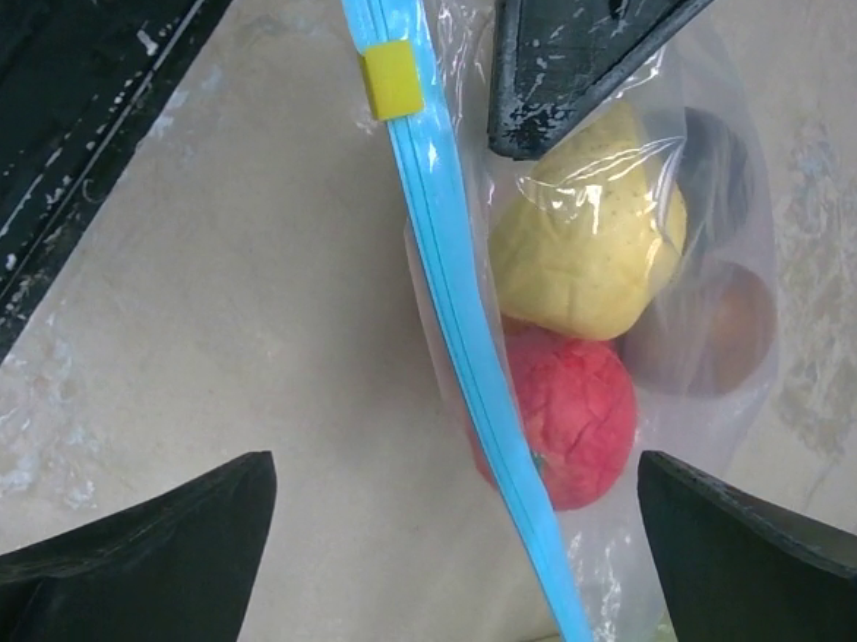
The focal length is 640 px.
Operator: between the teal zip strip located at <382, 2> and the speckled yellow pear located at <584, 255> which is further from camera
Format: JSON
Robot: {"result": "speckled yellow pear"}
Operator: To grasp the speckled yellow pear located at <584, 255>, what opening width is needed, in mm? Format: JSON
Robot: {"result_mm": 67}
